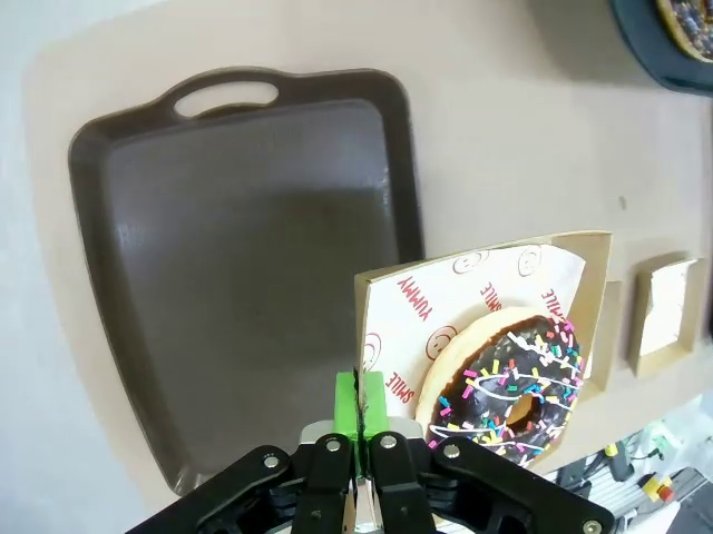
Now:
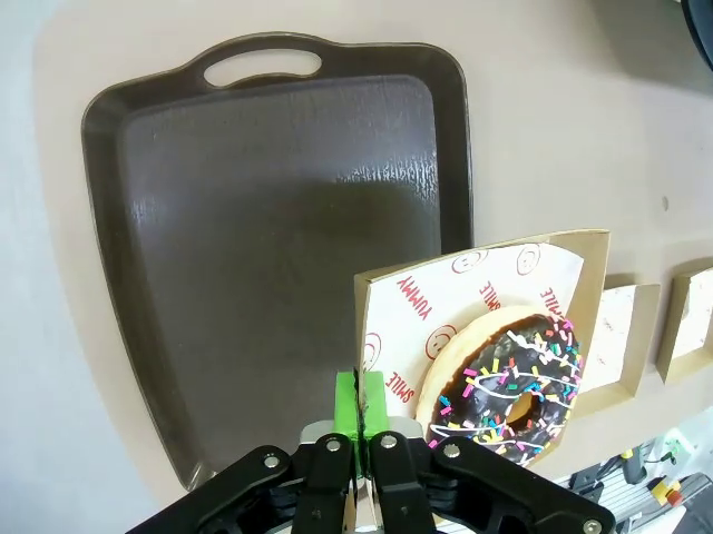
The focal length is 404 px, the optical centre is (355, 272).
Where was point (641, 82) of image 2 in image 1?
[590, 87]
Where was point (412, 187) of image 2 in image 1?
[370, 196]
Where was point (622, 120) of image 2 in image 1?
[571, 125]
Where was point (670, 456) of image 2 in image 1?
[657, 452]
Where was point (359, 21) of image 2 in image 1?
[312, 51]
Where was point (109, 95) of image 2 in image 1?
[91, 128]
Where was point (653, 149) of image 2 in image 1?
[606, 150]
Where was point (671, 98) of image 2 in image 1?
[623, 99]
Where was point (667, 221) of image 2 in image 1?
[626, 219]
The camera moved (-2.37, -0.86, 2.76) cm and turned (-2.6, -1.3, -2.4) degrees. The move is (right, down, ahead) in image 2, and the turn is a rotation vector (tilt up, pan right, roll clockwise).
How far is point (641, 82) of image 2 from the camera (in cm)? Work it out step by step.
Match in image 1: (590, 87)
Lens distortion: too large to triangulate
Depth by eye ≈ 29.6 cm
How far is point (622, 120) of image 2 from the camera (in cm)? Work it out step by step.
Match in image 1: (571, 125)
Lens distortion: too large to triangulate
Depth by eye ≈ 30.6 cm
